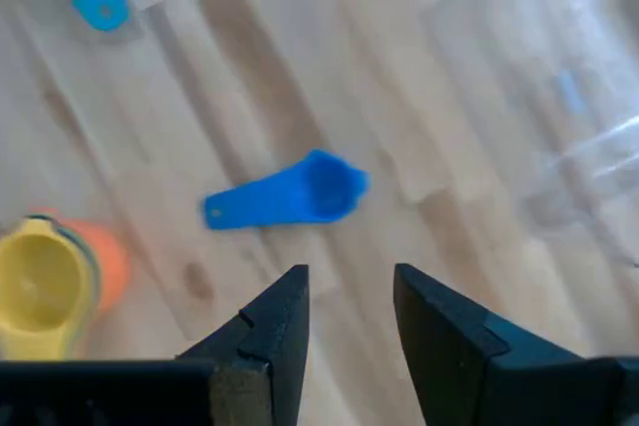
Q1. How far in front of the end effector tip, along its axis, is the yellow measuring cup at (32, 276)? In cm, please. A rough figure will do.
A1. Roughly 14 centimeters ahead of the tips.

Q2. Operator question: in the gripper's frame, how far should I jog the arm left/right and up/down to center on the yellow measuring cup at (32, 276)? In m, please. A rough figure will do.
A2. The gripper should go 0.22 meters left and 0.08 meters down.

